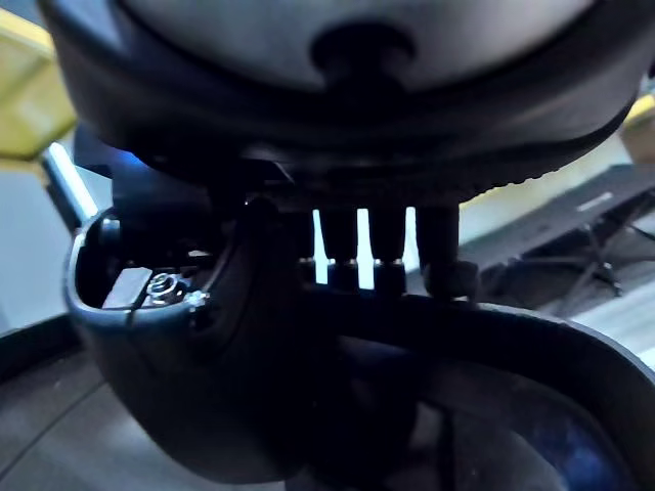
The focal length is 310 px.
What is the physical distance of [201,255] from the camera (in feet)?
0.214

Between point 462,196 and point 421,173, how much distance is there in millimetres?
20

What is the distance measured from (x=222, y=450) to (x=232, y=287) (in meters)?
0.044

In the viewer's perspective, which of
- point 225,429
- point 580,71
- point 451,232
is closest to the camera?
point 580,71

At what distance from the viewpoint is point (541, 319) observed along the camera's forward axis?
9.7 centimetres

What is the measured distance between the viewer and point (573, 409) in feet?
0.306

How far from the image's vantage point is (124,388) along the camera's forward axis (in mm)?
63

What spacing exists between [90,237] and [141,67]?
0.042 metres

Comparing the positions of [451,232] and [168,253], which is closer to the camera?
[168,253]

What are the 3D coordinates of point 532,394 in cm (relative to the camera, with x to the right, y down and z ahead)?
(6.3, 4.6, 9.8)

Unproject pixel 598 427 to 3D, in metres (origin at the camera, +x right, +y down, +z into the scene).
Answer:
(0.078, 0.052, 0.090)

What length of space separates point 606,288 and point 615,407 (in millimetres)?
1239

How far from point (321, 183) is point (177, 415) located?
0.060 metres

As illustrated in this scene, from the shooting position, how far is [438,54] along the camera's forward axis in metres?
0.046

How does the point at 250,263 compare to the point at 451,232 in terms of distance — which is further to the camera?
the point at 451,232

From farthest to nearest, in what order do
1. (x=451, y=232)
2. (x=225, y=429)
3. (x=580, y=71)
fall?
(x=451, y=232) > (x=225, y=429) > (x=580, y=71)

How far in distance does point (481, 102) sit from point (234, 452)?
94 mm

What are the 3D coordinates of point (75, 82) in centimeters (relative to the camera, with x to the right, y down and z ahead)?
(-4.3, -2.8, 5.1)

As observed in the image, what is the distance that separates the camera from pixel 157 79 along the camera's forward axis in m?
0.049

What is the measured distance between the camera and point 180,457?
0.076 m

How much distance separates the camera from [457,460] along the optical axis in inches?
3.96

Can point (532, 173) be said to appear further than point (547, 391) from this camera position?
No

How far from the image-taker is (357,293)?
114 mm
